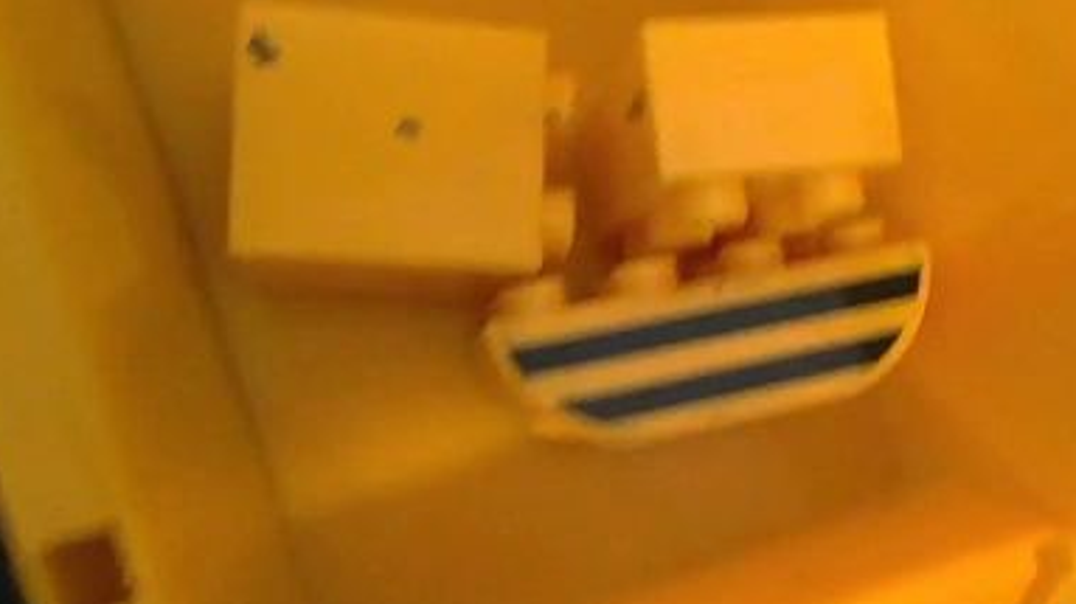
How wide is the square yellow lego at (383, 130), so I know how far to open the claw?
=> 3.8 cm
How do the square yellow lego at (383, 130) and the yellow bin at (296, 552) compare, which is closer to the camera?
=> the square yellow lego
